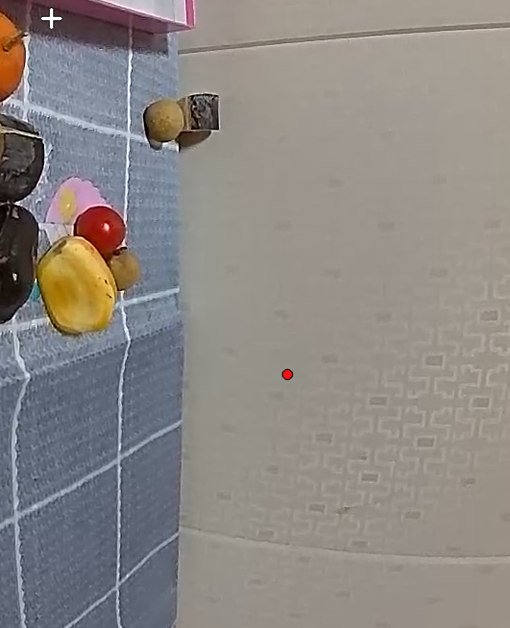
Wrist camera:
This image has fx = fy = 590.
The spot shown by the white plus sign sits 260 millimeters from the camera.
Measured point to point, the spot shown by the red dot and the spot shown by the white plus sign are 296 millimeters apart.
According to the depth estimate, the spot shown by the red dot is 443 millimeters from the camera.
